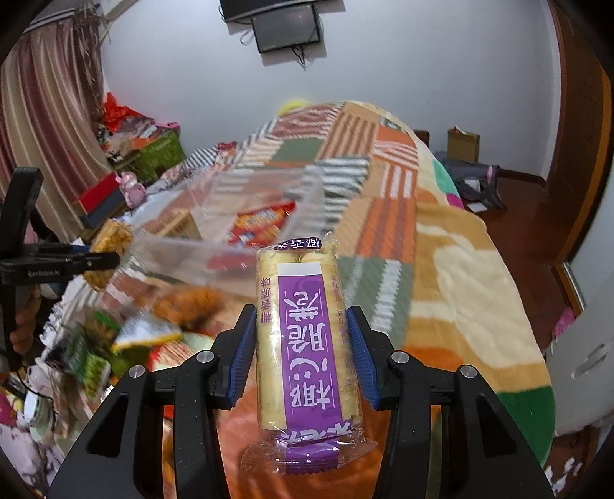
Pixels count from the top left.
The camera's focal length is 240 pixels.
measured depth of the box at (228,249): 7.7 inches
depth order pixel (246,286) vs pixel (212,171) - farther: pixel (212,171)
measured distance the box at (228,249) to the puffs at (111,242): 5.3 inches
